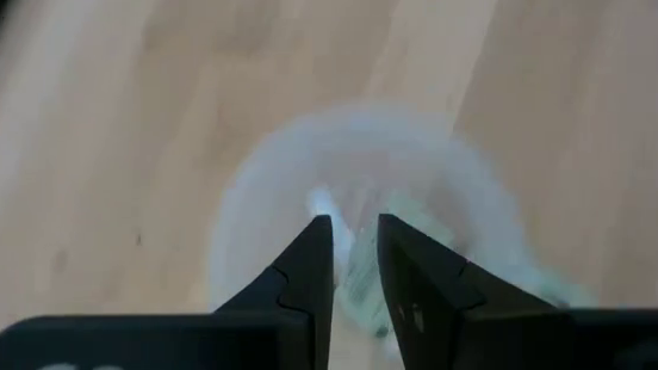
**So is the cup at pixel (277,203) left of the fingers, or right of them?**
left

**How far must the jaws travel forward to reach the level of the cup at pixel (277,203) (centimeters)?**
8.4

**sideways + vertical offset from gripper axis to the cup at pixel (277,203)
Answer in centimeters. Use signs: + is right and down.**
-3.0, 3.5

